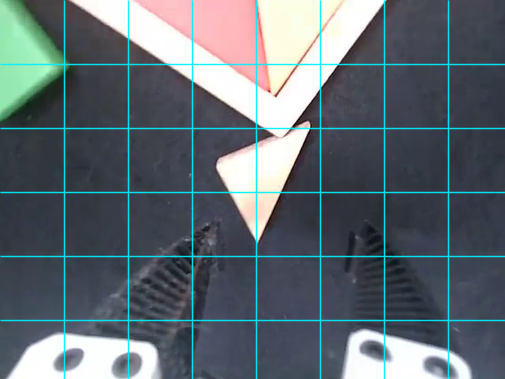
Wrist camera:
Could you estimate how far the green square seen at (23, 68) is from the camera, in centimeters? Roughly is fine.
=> roughly 11 centimetres
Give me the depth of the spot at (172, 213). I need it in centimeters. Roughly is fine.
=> roughly 14 centimetres
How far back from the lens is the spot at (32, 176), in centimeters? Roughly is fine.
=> roughly 14 centimetres
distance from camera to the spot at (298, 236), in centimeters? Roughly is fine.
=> roughly 14 centimetres
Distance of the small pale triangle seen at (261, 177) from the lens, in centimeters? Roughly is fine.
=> roughly 13 centimetres
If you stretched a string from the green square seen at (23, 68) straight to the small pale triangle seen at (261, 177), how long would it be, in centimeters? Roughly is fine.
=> roughly 8 centimetres
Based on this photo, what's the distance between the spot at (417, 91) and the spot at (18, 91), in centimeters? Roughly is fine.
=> roughly 13 centimetres
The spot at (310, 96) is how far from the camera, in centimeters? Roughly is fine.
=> roughly 11 centimetres
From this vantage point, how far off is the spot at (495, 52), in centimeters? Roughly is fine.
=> roughly 11 centimetres
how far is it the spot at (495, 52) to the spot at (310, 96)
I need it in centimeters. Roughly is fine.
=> roughly 6 centimetres
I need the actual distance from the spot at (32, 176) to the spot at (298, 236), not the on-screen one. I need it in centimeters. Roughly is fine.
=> roughly 10 centimetres
